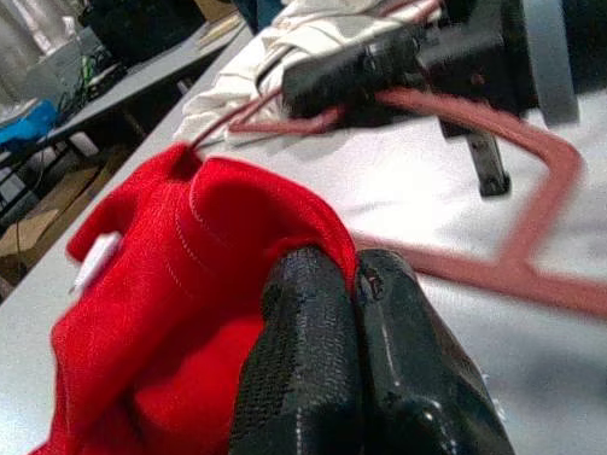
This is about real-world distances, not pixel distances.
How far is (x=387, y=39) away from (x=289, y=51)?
32.6 cm

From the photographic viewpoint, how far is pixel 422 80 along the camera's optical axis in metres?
0.174

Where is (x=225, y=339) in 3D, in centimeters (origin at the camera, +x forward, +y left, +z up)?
(11.2, 1.8, -2.6)

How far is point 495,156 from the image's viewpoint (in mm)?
205

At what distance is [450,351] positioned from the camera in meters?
0.065

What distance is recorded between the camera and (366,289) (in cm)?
7.5

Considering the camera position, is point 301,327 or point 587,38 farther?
point 587,38

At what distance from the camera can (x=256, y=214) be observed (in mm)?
94

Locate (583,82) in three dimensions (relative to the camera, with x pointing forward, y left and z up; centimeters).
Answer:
(15.9, -9.1, 4.7)

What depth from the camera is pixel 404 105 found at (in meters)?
0.181

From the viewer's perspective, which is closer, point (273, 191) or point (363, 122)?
point (273, 191)

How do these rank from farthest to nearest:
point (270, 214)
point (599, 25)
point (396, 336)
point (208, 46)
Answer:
point (208, 46), point (599, 25), point (270, 214), point (396, 336)

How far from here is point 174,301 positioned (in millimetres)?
108

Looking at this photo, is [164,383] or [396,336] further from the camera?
[164,383]

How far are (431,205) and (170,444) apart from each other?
23.1cm

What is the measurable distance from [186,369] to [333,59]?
13.5 centimetres

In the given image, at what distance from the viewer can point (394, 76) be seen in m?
0.180

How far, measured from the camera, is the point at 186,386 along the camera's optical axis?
0.115m

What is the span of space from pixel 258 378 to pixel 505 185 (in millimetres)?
188

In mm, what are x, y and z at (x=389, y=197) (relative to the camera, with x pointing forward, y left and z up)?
(338, -59, 20)

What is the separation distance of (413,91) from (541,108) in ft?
0.142

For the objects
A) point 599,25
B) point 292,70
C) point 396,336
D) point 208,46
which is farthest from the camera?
point 208,46

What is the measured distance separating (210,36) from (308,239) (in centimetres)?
117.7
